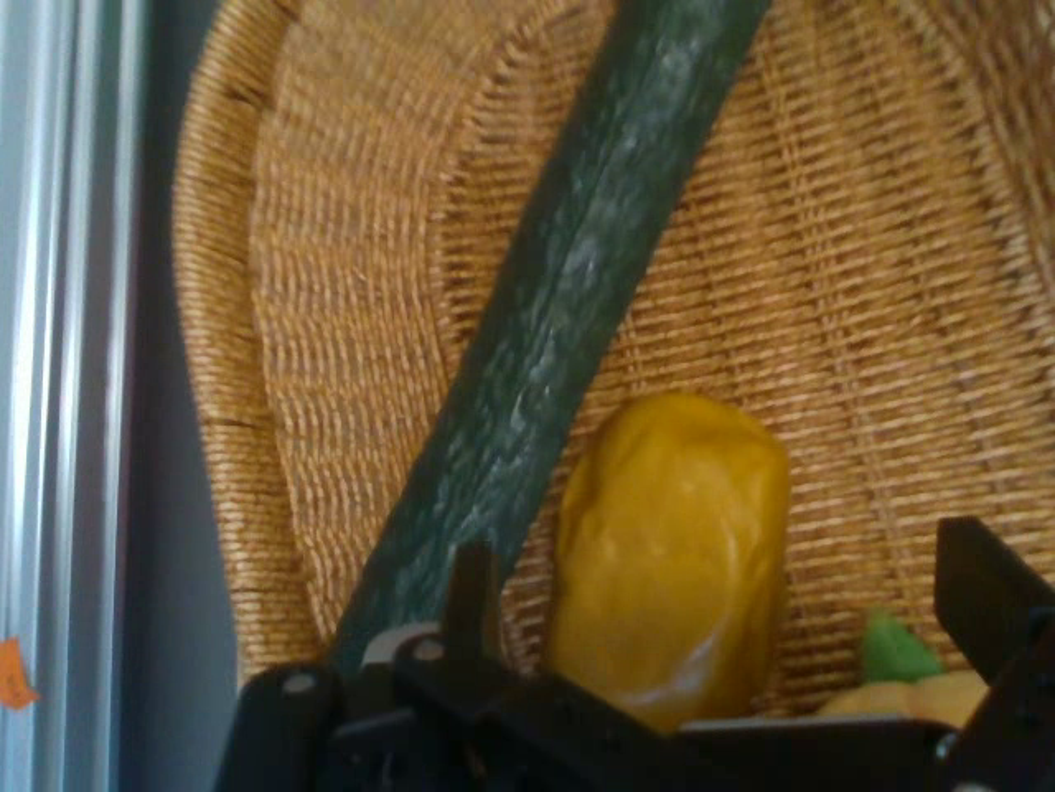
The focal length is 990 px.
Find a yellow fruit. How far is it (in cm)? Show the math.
Location: (676, 545)
Edge pixels: (555, 551), (783, 571)
Size in pixels = sqrt((783 - 555)^2 + (571 - 551)^2) = 229 px
Actual size ≈ 5.7 cm
Distance from the camera = focal length * actual size / size in pixels = 990 * 5.7 / 229 = 24.6 cm
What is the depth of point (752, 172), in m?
0.288
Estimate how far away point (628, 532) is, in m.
0.249
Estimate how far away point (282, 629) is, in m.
0.261
